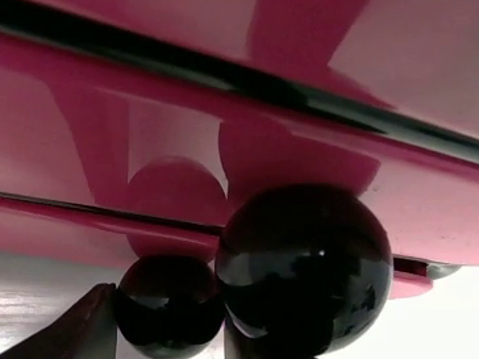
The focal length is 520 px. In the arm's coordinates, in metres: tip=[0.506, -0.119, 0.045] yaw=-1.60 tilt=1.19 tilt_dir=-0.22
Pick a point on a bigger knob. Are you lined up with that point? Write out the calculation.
Bigger knob: pixel (304, 267)
Where the gripper would land if it went straight down: (170, 298)
Error right in the picture ≈ -0.007 m, after correcting for the viewing angle (in raw pixels, the point is right of the landing spot)
Error up in the picture ≈ -0.005 m, after correcting for the viewing angle (in raw pixels, the point is above the landing spot)
Picture right, in the arm's axes = (cos(yaw), sin(yaw)) = (cos(-1.60), sin(-1.60)) = (-0.029, -1.000)
Picture up, in the arm's axes = (-sin(yaw), cos(yaw)) = (1.000, -0.029)
Move = error right × picture right + error up × picture up = -0.007 × (-0.029, -1.000) + (-0.005) × (1.000, -0.029) = (-0.005, 0.007) m
Goal = tip + move = (0.506, -0.119) + (-0.005, 0.007) = (0.501, -0.112) m
Length of the move = √((-0.005)² + 0.007²) = 0.009 m
Lined up (within 0.02 m)? 0.009 < 0.02, so yes
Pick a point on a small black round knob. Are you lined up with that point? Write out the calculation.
Small black round knob: pixel (167, 305)
Where the gripper would land if it went straight down: (170, 298)
Error right in the picture ≈ -0.010 m
Error up in the picture ≈ -0.005 m
Picture right, in the arm's axes = (cos(yaw), sin(yaw)) = (cos(-1.60), sin(-1.60)) = (-0.029, -1.000)
Picture up, in the arm's axes = (-sin(yaw), cos(yaw)) = (1.000, -0.029)
Move = error right × picture right + error up × picture up = -0.010 × (-0.029, -1.000) + (-0.005) × (1.000, -0.029) = (-0.005, 0.010) m
Goal = tip + move = (0.506, -0.119) + (-0.005, 0.010) = (0.501, -0.109) m
Length of the move = √((-0.005)² + 0.010²) = 0.011 m
Lined up (within 0.02 m)? 0.011 < 0.02, so yes
